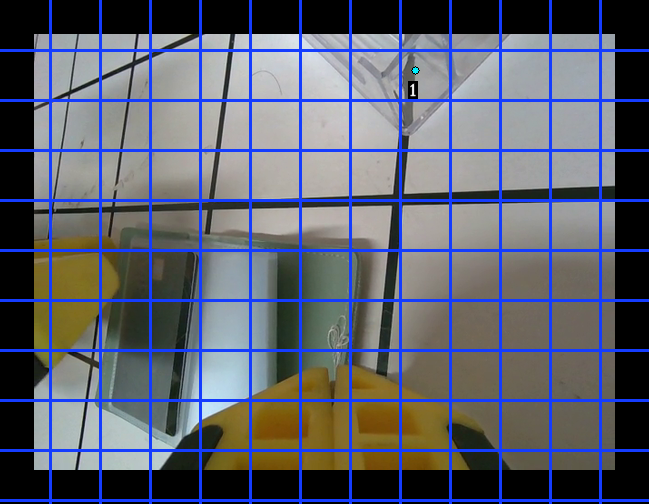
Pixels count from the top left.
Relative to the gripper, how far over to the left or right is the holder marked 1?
right by 3.0 cm
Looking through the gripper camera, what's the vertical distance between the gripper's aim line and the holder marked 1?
up by 7.5 cm
